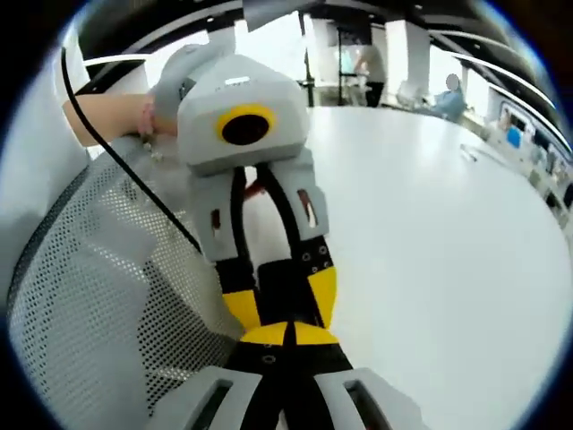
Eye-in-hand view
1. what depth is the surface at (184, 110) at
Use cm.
Roughly 6.0 cm.
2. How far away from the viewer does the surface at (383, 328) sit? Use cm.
I'd say 12.4 cm.
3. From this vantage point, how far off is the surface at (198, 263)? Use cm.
Close to 18.5 cm.
